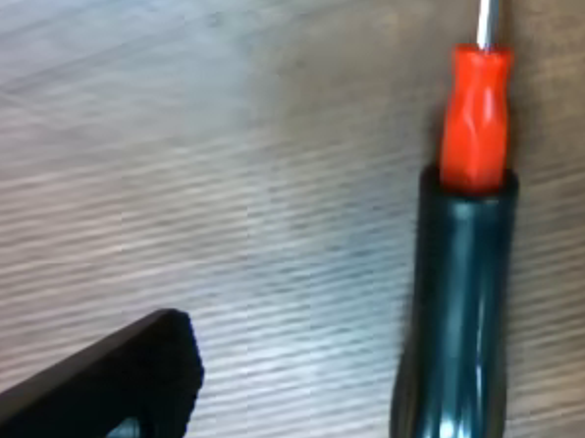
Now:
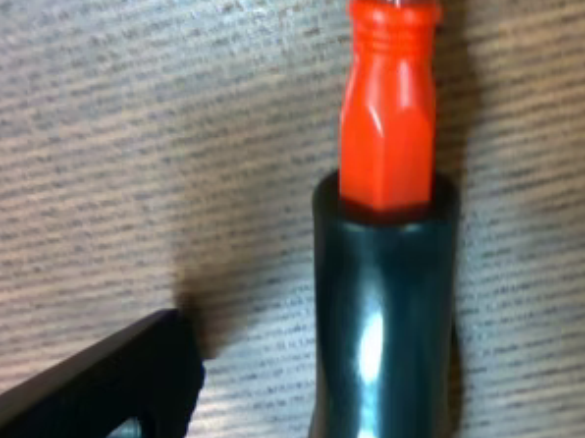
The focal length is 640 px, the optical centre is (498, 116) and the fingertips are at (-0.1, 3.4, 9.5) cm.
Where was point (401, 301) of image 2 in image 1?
[479, 255]
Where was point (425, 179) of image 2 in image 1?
[499, 171]
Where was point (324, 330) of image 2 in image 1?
[424, 273]
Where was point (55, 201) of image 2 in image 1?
[207, 194]
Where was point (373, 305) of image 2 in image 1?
[462, 253]
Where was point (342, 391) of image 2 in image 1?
[434, 321]
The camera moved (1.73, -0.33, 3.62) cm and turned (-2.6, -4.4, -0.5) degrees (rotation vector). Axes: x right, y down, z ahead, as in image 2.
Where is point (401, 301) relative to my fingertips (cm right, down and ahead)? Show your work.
In image 1: (479, 255)
Lens distortion: small
Without the rotation = (479, 255) rotated by (2.6, 4.4, 0.5) degrees = (527, 225)
Parallax in x = 527 - 401 = 126 px
Pixels from centre = 527 - 498 = 29 px
Depth = (focal length * move right - pixels from centre * move ahead) / parallax = (640 * 1.73 - 29 * 3.62) / 126 = (1107.2 - 104.98) / 126 = 1002.22 / 126 = 8.0 cm
Right of the camera = (x - centre x) * depth / focal length = (401 - 498) * 8.0 / 640 = -1.2 cm
Down from the camera = (y - centre y) * depth / focal length = (301 - 116) * 8.0 / 640 = 2.3 cm
Offset = (right, down, depth) - fingertips = (-1.2, 2.3, 8.0) - (-0.1, 3.4, 9.5) = (-1.1, -1.1, -1.5) cm
Between the fingers? maybe
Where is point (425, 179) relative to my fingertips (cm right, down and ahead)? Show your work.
In image 1: (499, 171)
Lens distortion: small
Without the rotation = (499, 171) rotated by (2.6, 4.4, 0.5) degrees = (548, 142)
Parallax in x = 548 - 425 = 123 px
Pixels from centre = 548 - 498 = 50 px
Depth = (focal length * move right - pixels from centre * move ahead) / parallax = (640 * 1.73 - 50 * 3.62) / 123 = (1107.2 - 181) / 123 = 926.2 / 123 = 7.5 cm
Right of the camera = (x - centre x) * depth / focal length = (425 - 498) * 7.5 / 640 = -0.9 cm
Down from the camera = (y - centre y) * depth / focal length = (179 - 116) * 7.5 / 640 = 0.7 cm
Offset = (right, down, depth) - fingertips = (-0.9, 0.7, 7.5) - (-0.1, 3.4, 9.5) = (-0.8, -2.7, -2.0) cm
Between the fingers? no
